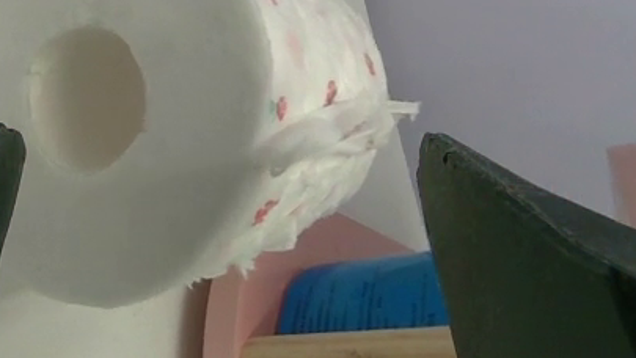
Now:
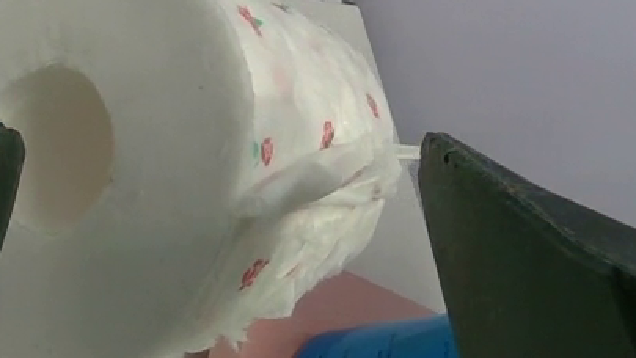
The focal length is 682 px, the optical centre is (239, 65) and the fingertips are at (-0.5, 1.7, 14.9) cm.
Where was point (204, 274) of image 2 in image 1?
[223, 213]
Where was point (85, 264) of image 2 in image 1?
[119, 201]
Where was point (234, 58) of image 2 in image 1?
[256, 28]
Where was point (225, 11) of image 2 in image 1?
out of view
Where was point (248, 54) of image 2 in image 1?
[267, 23]
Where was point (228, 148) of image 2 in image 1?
[248, 105]
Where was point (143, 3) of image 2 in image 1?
out of view
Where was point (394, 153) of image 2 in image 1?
[387, 108]
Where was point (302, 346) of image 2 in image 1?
[297, 275]
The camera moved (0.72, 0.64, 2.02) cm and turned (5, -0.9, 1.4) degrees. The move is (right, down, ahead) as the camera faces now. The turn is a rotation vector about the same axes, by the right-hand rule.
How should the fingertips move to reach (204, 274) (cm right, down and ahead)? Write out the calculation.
Match in image 1: (223, 213)
Lens distortion: small
Without the rotation = (223, 213) rotated by (-5, 0.9, -1.4) degrees = (238, 277)
Disparity in x = 238 - 204 = 34 px
Pixels from centre = 238 - 239 = -1 px
Depth = (focal length × move right - pixels from centre × move ahead) / disparity = (682 × 0.72 - (-1) × 2.02) / 34 = (491.04 - (-2.02)) / 34 = 493.06 / 34 = 14.5 cm
Right of the camera = (x - centre x) × depth / focal length = (204 - 239) × 14.5 / 682 = -0.7 cm
Down from the camera = (y - centre y) × depth / focal length = (274 - 65) × 14.5 / 682 = 4.4 cm
From the fingertips = (right, down, depth) - fingertips = (-0.7, 4.4, 14.5) - (-0.5, 1.7, 14.9) = (-0.2, 2.7, -0.4) cm
Is that point where the fingertips would close? maybe
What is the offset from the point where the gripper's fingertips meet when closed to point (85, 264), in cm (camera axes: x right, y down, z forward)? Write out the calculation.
Match in image 1: (119, 201)
Lens distortion: small
Without the rotation = (119, 201) rotated by (-5, 0.9, -1.4) degrees = (132, 267)
Disparity in x = 132 - 85 = 47 px
Pixels from centre = 132 - 239 = -107 px
Depth = (focal length × move right - pixels from centre × move ahead) / disparity = (682 × 0.72 - (-107) × 2.02) / 47 = (491.04 - (-216.14)) / 47 = 707.18 / 47 = 15.0 cm
Right of the camera = (x - centre x) × depth / focal length = (85 - 239) × 15.0 / 682 = -3.4 cm
Down from the camera = (y - centre y) × depth / focal length = (264 - 65) × 15.0 / 682 = 4.4 cm
From the fingertips = (right, down, depth) - fingertips = (-3.4, 4.4, 15.0) - (-0.5, 1.7, 14.9) = (-2.9, 2.7, 0.1) cm
Is that point where the fingertips would close? maybe
